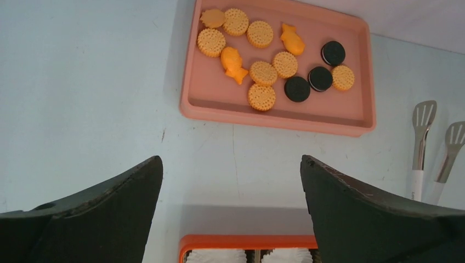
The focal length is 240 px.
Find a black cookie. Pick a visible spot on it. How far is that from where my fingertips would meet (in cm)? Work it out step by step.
Where the fingertips would meet: at (231, 160), depth ≈ 14.9 cm
Black cookie: at (296, 86), depth ≈ 40.9 cm
Ahead = object depth − fingertip depth = 40.9 − 14.9 = 26.0 cm
Right of the fingertips ≈ 11.0 cm
Down from the fingertips ≈ -9.8 cm
Straight-line distance = √(ahead² + right² + down²) = √(26.0² + 11.0² + (-9.8)²) = 29.9 cm
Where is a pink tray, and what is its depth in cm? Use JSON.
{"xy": [336, 112], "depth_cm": 43.2}
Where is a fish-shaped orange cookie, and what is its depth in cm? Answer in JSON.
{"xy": [294, 45], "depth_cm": 42.1}
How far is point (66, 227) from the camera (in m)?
0.064
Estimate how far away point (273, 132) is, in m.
0.413
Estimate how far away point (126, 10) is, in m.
0.392
